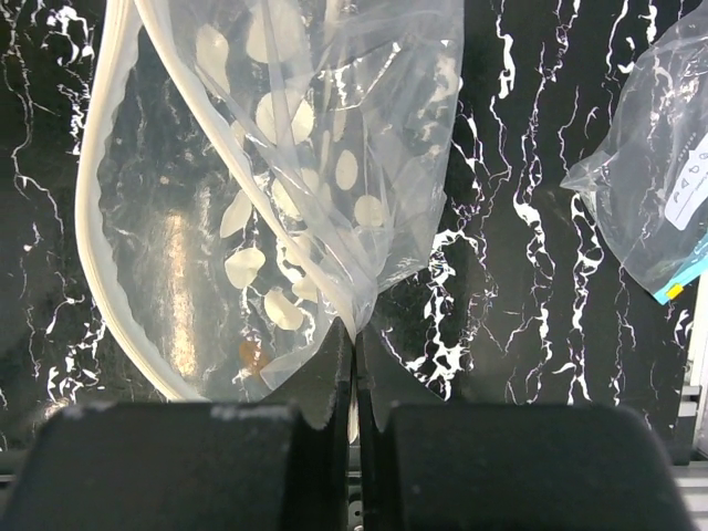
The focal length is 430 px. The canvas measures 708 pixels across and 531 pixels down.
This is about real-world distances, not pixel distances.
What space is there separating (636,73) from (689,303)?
0.225 meters

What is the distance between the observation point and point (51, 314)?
389mm

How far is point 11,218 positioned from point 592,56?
0.526 meters

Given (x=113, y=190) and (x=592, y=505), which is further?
(x=113, y=190)

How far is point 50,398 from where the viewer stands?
15.86 inches

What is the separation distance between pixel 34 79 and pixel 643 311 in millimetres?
585

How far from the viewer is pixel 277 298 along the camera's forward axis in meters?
0.397

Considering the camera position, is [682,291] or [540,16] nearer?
[540,16]

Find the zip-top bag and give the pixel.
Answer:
(277,165)

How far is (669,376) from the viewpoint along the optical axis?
0.433 m

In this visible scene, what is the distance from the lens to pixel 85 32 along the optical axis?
350mm

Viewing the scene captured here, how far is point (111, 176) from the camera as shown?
1.211 ft

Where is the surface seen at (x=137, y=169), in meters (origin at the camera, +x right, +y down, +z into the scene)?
(-0.189, -0.086, 0.368)

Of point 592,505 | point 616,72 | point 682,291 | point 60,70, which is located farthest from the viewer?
point 682,291

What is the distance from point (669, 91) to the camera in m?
0.379

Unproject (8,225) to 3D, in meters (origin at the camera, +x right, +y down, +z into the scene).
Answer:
(-0.305, -0.039, 0.373)

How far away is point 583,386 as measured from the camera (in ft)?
1.411

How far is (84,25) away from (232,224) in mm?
197
